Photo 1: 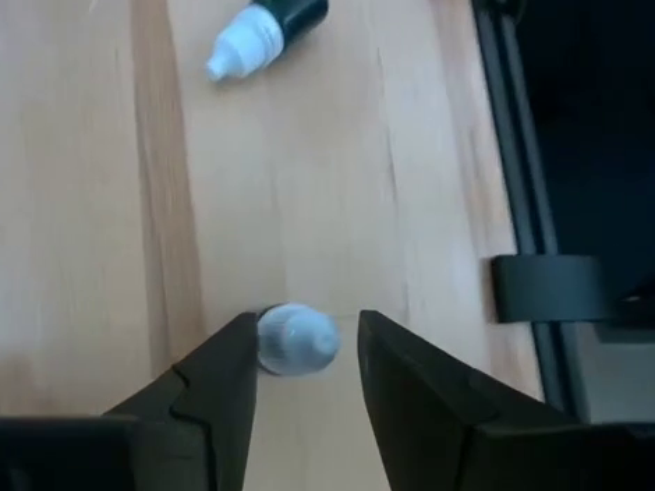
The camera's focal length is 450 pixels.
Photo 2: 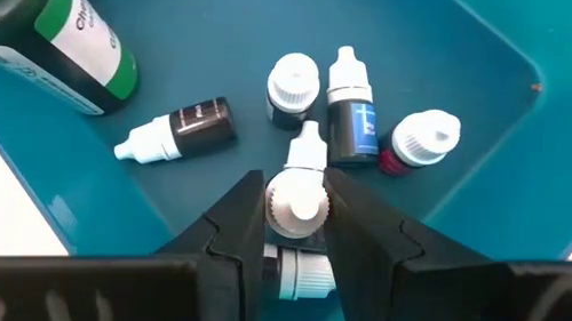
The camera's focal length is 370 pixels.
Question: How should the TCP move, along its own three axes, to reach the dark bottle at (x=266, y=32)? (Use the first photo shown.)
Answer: left: 11 mm; up: 73 mm; forward: 58 mm

